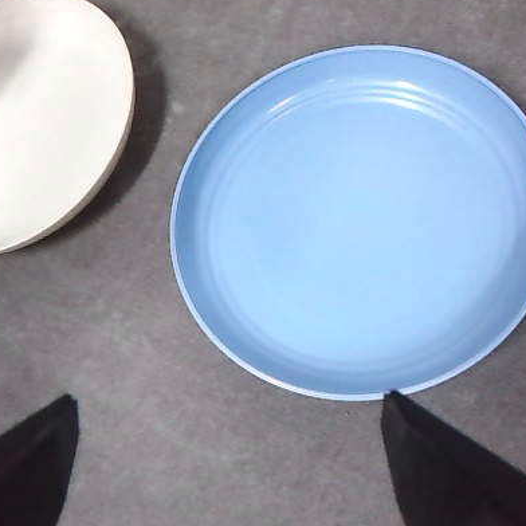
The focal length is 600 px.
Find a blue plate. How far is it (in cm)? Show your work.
Pixel: (362, 212)
Edge pixels: (363, 47), (363, 399)
Size in the image = 399 − 47 = 352 px
Real size ≈ 19.9 cm
Depth = focal length × real size / size in the image = 600 × 19.9 / 352 = 33.9 cm
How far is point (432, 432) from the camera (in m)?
0.101
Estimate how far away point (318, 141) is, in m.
0.358
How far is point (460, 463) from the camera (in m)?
0.091
